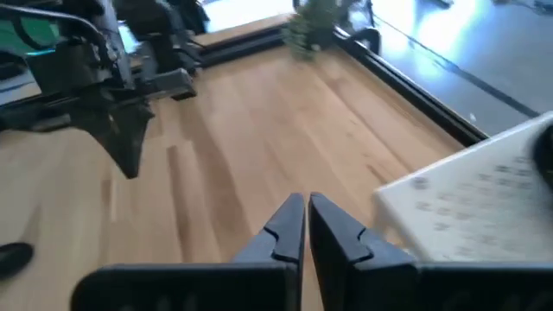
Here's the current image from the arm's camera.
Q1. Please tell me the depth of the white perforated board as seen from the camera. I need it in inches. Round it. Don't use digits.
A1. Seven inches

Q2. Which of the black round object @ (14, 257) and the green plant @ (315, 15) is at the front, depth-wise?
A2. The black round object

